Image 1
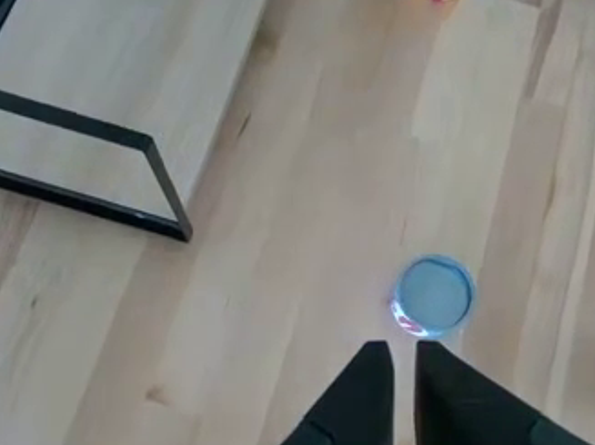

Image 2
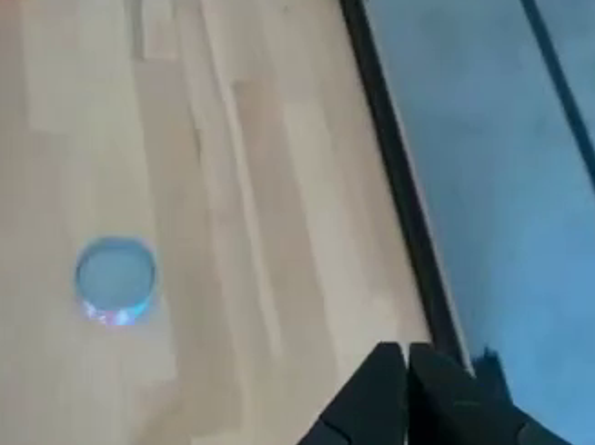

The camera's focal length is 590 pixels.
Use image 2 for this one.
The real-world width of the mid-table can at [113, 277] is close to 6 cm.
